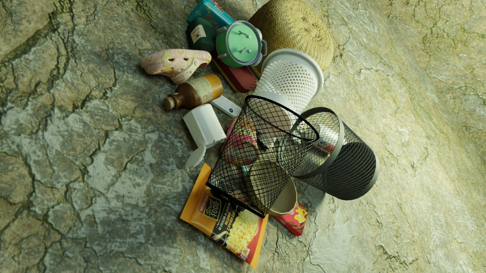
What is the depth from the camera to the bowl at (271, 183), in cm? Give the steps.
Edges: (270, 160), (270, 214)
Real size across the line of sight ≈ 13.8 cm
Size in the image = 214 - 160 = 54 px
Focal length ≈ 350 px
Distance from the camera = focal length × real size / size in the image = 350 × 13.8 / 54 = 89.4 cm
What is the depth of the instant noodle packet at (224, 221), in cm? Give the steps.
Edges: (204, 163), (255, 268)
Real size across the line of sight ≈ 27.1 cm
Size in the image = √((255 - 204)² + (268 - 163)²) = 117 px
Distance from the camera = focal length × real size / size in the image = 350 × 27.1 / 117 = 81.1 cm
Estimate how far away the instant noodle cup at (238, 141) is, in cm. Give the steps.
Edges: (241, 115), (241, 166)
Real size across the line of sight ≈ 13.4 cm
Size in the image = 166 - 115 = 51 px
Distance from the camera = focal length × real size / size in the image = 350 × 13.4 / 51 = 92.0 cm
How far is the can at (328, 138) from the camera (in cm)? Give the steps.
Edges: (314, 126), (346, 143)
Real size across the line of sight ≈ 12.6 cm
Size in the image = √((346 - 314)² + (143 - 126)²) = 36 px
Distance from the camera = focal length × real size / size in the image = 350 × 12.6 / 36 = 122.5 cm
